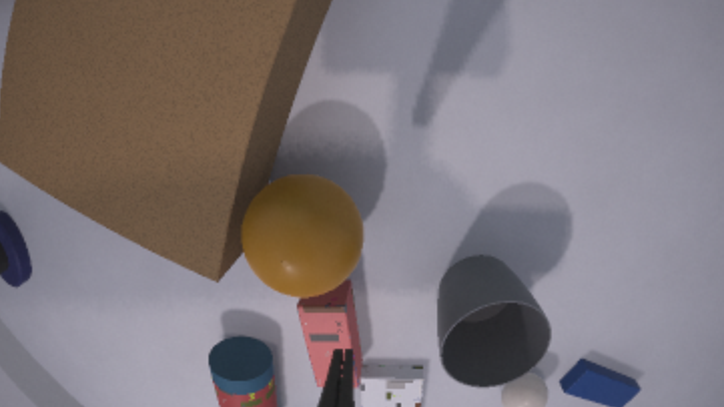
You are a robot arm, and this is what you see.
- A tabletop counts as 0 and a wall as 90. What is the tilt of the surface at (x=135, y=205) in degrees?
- Roughly 0 degrees
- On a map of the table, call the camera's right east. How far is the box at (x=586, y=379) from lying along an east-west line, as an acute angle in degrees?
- Roughly 26 degrees
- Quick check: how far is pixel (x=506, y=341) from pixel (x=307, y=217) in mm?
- Roughly 152 millimetres
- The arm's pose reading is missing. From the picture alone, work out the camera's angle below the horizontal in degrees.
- Roughly 71 degrees
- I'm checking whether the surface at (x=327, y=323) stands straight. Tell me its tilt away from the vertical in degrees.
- Roughly 90 degrees
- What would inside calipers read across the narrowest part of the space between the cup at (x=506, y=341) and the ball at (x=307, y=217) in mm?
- Roughly 55 millimetres
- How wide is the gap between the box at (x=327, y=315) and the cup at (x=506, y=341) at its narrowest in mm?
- Roughly 54 millimetres
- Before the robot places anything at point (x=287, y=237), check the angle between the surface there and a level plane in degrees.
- Roughly 22 degrees
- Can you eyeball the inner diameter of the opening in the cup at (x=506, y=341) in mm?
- Roughly 62 millimetres
